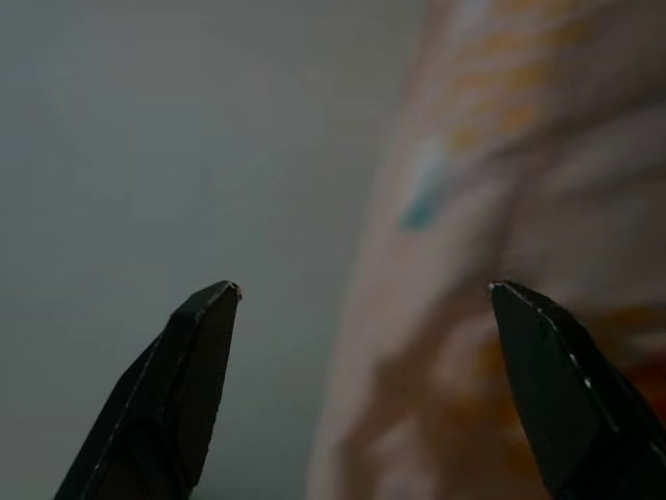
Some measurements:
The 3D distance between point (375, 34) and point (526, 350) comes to 88.0 cm.
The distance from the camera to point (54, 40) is 86.5 cm.
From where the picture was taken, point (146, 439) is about 6.8 cm away.
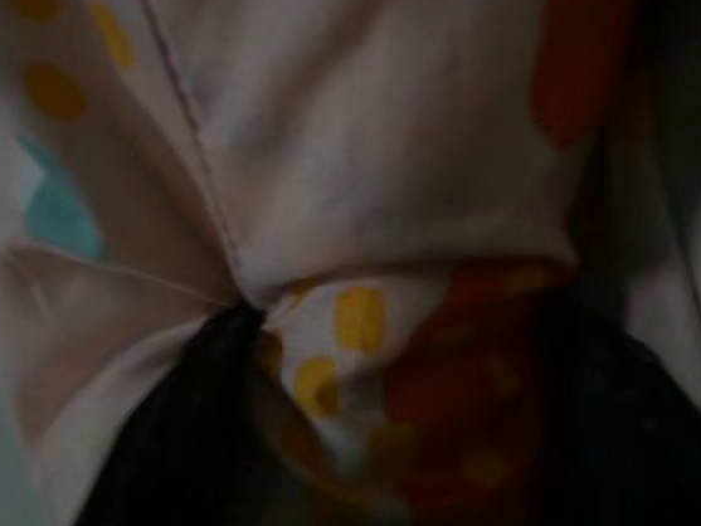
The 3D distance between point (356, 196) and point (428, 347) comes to 2.5 cm.
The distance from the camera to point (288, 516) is 8.2 cm.
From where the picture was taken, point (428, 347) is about 7.3 cm away.
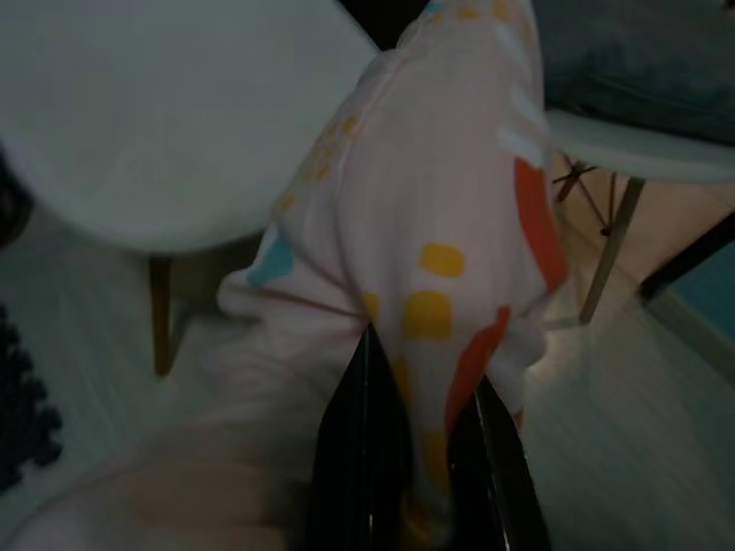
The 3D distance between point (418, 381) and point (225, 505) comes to 4.3 cm.
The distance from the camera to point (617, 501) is 81.6 cm.
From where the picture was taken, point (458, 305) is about 7.1 cm away.
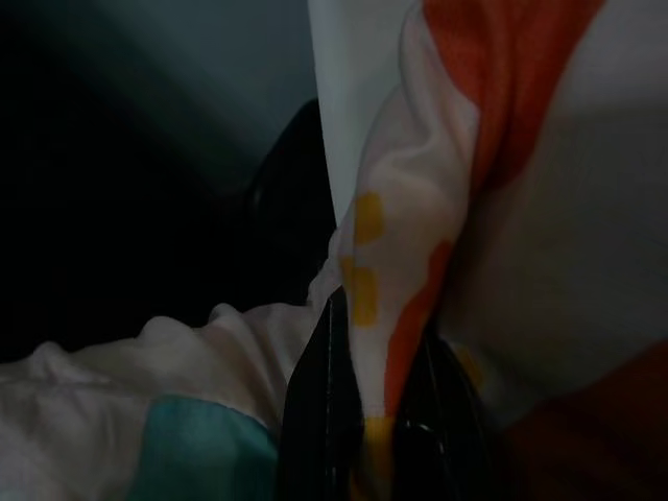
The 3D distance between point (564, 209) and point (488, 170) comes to 1.5 cm.
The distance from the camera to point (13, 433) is 8.1 cm.
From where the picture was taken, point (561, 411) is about 7.8 cm away.
